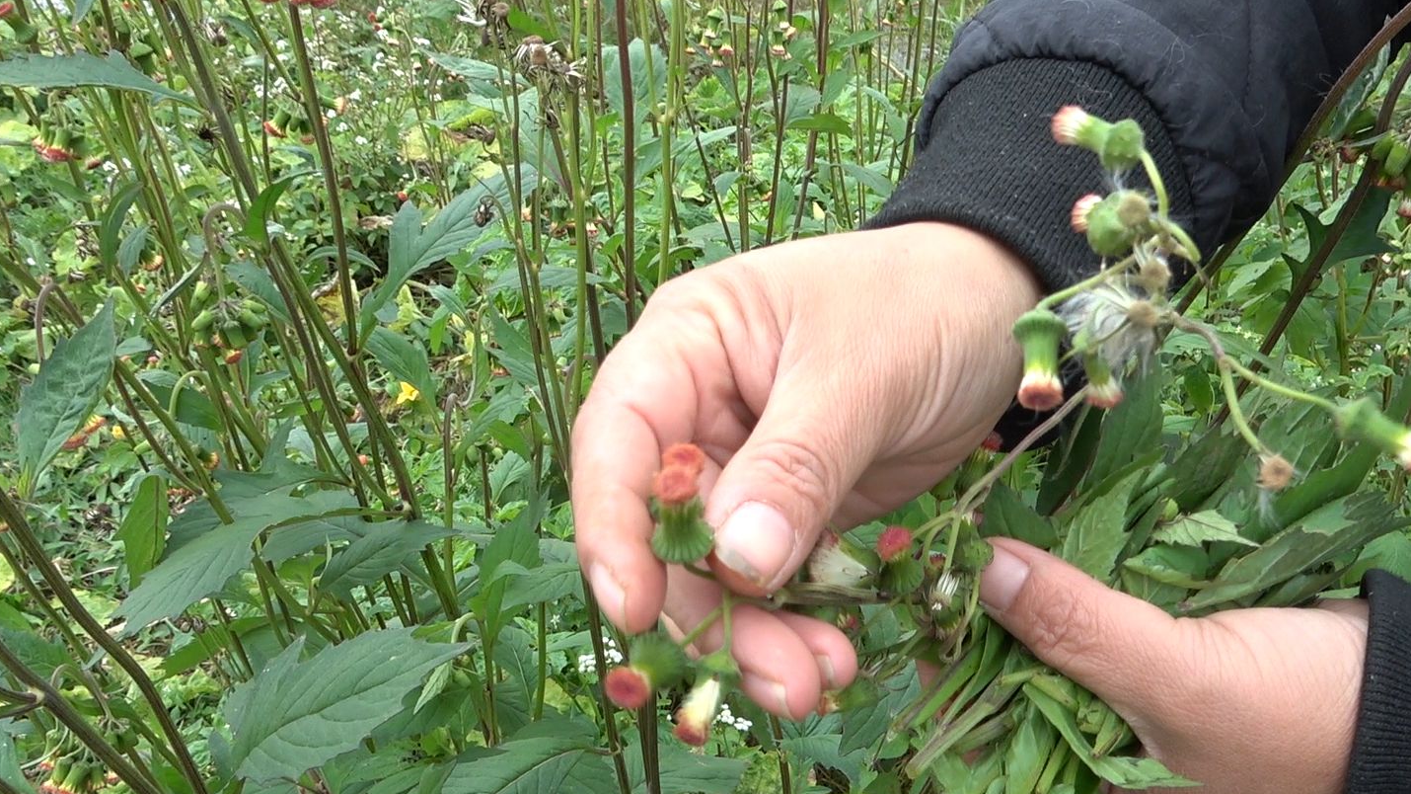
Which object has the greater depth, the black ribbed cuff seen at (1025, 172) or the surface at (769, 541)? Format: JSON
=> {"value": "black ribbed cuff seen at (1025, 172)"}
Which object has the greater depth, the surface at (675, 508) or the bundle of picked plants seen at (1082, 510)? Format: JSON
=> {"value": "bundle of picked plants seen at (1082, 510)"}
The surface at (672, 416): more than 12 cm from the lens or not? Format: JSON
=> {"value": true}
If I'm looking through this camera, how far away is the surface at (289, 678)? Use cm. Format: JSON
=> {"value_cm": 27.7}
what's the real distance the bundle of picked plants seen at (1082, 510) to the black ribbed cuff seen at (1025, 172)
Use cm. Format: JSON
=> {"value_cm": 7.1}
